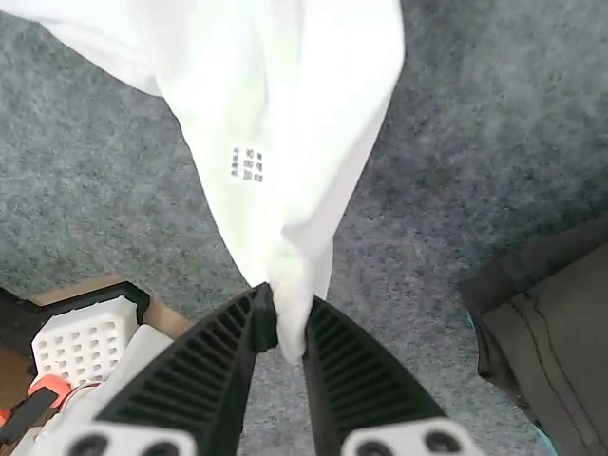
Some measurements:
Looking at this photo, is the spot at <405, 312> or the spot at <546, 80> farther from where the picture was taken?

the spot at <405, 312>

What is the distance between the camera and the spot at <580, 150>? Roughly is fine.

18 centimeters

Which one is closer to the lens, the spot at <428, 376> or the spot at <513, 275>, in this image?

the spot at <513, 275>

